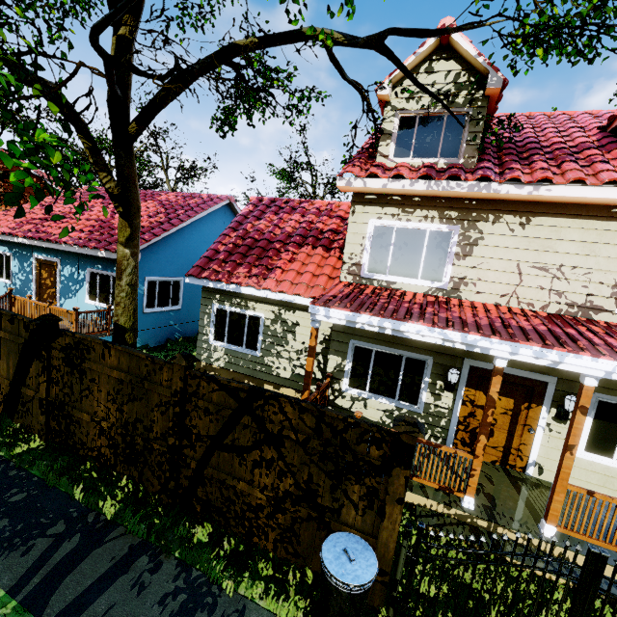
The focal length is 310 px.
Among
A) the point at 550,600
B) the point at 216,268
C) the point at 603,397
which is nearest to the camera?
the point at 550,600

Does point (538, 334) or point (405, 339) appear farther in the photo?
point (405, 339)

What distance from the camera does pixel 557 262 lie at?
6195 mm

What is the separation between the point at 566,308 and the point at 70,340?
9.65m

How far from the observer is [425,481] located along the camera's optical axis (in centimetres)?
572

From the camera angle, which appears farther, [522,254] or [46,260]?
[46,260]

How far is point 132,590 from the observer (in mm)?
3867

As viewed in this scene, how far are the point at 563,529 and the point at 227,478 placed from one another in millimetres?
5468

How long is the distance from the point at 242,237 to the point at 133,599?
943 cm

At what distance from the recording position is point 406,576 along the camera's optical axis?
171 inches

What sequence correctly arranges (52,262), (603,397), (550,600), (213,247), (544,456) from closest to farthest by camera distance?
(550,600)
(603,397)
(544,456)
(213,247)
(52,262)

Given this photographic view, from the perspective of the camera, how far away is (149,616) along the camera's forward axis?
362cm

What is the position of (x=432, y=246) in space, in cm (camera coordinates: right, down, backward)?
(283, -142, -705)

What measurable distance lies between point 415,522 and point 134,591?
4255 millimetres

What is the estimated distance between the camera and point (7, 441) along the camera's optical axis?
620cm

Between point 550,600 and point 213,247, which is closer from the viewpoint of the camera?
point 550,600

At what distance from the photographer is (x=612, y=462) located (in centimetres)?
615

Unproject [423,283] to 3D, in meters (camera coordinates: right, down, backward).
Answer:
(2.66, -0.57, -7.13)

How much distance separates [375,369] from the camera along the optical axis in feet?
25.5

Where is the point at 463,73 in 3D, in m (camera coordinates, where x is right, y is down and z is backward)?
(3.27, -4.96, -6.51)

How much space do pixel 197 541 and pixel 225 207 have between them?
14053 millimetres

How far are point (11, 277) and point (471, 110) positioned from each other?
18.8 m

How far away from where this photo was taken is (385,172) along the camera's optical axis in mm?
6973
